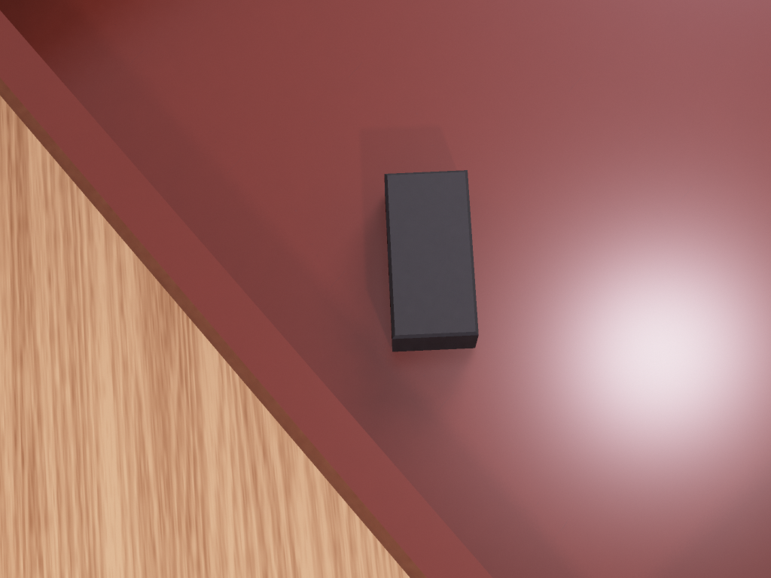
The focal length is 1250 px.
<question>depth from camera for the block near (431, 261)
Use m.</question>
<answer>0.402 metres</answer>
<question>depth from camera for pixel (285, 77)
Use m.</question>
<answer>0.442 metres</answer>
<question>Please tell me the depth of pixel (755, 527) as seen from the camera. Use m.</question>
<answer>0.398 metres</answer>
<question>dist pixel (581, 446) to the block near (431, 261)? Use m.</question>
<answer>0.078 metres</answer>
